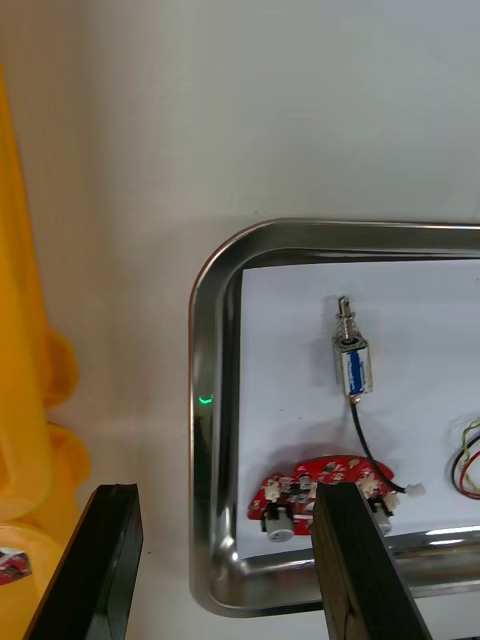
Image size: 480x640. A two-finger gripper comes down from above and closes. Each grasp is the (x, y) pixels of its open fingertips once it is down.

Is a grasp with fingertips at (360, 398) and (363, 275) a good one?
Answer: Yes

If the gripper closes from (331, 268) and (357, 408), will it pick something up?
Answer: Yes

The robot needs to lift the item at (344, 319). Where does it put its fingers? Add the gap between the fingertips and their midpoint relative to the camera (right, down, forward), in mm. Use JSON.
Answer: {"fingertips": [[311, 352], [380, 334]], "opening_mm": 38, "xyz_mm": [60, 17, 205]}

